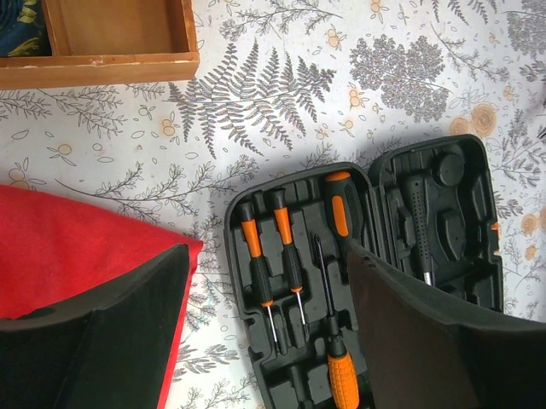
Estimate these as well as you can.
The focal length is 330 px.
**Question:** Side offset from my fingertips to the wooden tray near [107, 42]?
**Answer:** Left by 12.3 cm.

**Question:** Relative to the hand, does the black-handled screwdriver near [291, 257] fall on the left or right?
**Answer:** Right.

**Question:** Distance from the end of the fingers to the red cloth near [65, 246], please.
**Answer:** 17.2 cm.

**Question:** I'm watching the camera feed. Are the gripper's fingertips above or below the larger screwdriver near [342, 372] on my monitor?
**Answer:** Above.

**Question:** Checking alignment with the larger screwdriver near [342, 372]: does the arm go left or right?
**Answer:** Right.

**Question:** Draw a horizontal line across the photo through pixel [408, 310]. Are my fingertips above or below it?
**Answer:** Above.

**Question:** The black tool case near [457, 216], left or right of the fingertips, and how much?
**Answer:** Right by 20.4 cm.

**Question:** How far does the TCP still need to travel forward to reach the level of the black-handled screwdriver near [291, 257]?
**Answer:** 7.1 cm.

